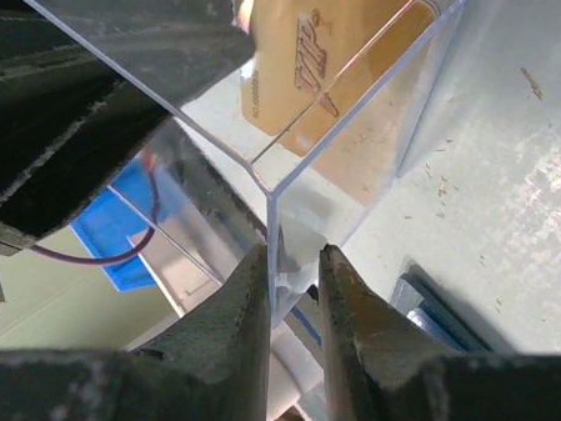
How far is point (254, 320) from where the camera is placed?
0.092 m

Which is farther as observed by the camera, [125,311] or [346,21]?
[125,311]

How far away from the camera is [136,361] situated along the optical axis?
0.113ft

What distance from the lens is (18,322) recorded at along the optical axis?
1.628 metres

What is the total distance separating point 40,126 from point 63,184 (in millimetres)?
23

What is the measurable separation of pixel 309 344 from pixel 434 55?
1.118 ft

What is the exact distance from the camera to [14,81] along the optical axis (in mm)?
117

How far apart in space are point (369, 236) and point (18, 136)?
0.139 m

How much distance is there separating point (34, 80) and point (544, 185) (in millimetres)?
118

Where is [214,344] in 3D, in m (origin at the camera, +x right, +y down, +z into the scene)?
(-0.010, 0.019, 0.079)

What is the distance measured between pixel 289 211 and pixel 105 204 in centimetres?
62.2

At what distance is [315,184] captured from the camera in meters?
0.124

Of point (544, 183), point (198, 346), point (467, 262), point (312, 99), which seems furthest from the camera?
point (467, 262)

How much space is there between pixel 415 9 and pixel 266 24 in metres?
0.044

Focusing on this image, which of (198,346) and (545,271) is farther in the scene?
(545,271)

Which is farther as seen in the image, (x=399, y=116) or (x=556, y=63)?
(x=399, y=116)

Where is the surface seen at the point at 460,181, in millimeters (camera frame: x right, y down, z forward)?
(50, -8, 148)

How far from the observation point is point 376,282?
24.6 centimetres

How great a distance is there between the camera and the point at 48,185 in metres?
0.148

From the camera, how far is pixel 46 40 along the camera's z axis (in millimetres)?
113

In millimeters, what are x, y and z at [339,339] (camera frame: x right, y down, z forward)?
(9, 20, 83)

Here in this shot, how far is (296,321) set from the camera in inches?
16.67

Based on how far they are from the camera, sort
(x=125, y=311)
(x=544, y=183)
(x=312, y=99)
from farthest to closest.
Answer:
(x=125, y=311)
(x=312, y=99)
(x=544, y=183)
